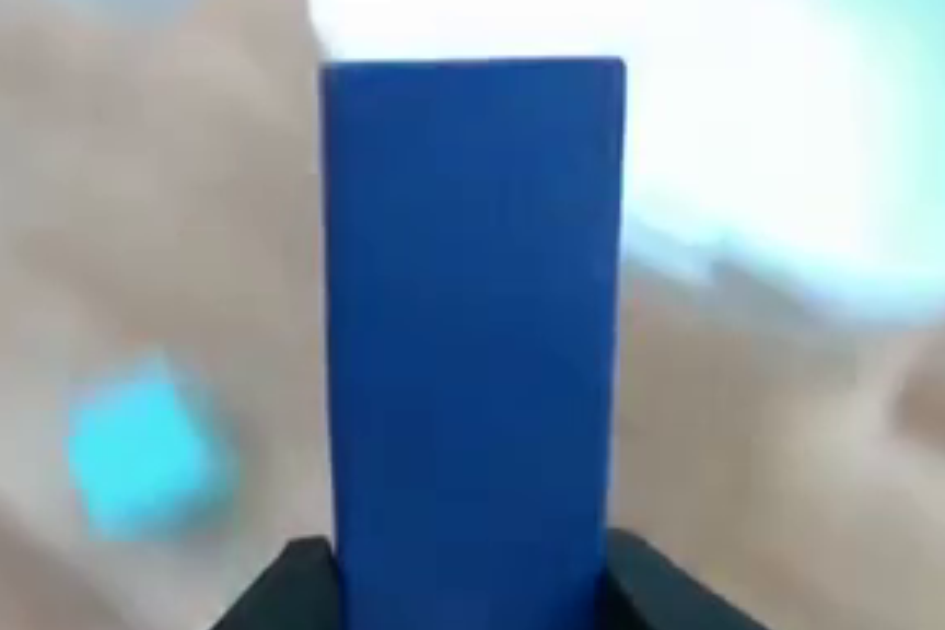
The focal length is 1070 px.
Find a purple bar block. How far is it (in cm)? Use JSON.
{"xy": [477, 398], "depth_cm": 9.1}
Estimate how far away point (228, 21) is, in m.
0.307
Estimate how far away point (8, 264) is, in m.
0.308
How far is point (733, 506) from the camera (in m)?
0.246
